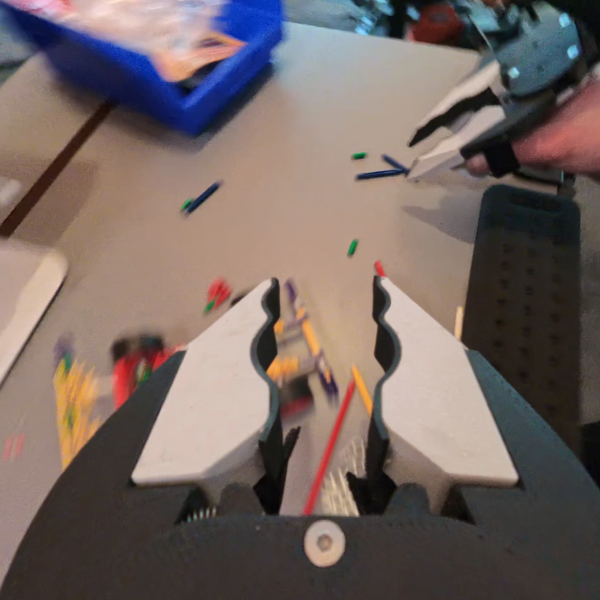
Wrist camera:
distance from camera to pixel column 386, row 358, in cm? 10.1 cm
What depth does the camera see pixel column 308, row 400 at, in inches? 10.5 in
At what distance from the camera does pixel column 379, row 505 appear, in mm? 246 mm
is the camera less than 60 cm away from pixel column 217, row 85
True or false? true
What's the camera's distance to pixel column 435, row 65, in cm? 47.5 cm
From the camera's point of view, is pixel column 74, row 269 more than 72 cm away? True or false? false
